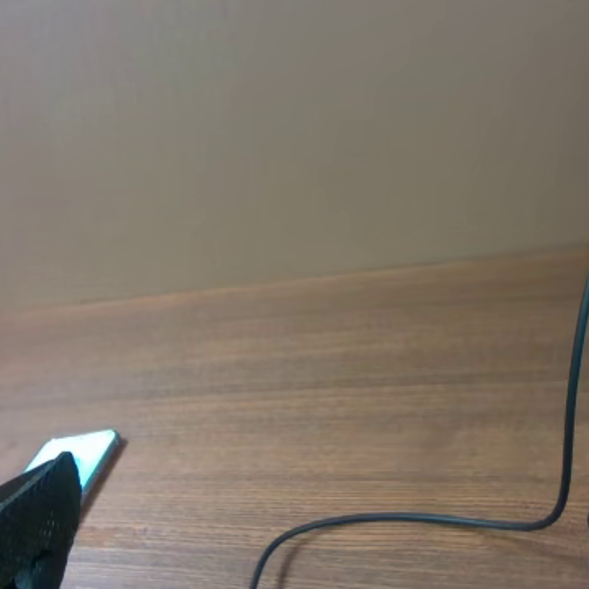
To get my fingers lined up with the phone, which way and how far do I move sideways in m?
Left: 0.196 m

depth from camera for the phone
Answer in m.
0.420 m

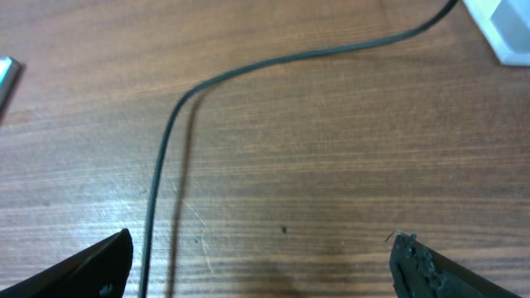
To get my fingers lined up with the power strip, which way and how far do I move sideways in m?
Right: 0.134 m

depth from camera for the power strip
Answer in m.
0.151 m

